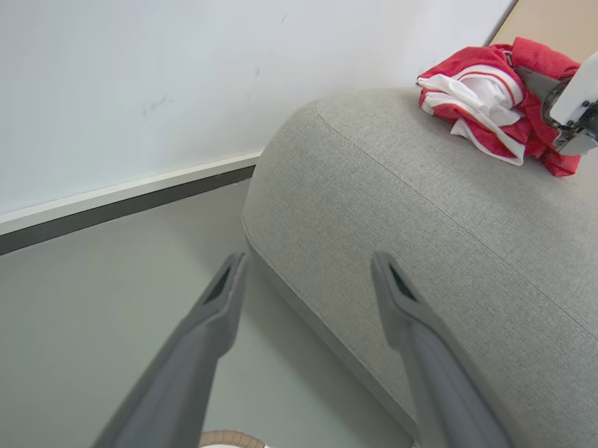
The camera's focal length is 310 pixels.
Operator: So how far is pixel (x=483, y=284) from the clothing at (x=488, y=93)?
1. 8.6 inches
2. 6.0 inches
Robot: 1. 8.6 inches
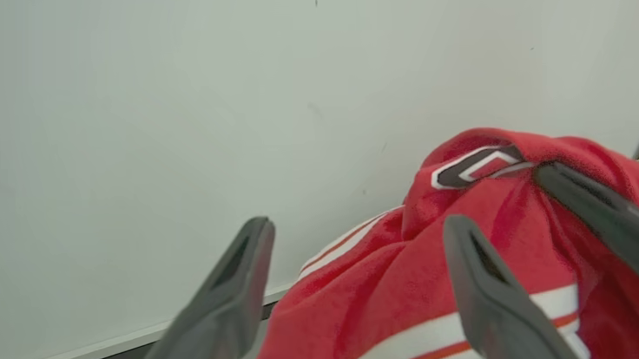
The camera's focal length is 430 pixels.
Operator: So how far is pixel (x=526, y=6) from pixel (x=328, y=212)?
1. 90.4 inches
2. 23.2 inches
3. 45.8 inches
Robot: 2. 23.2 inches
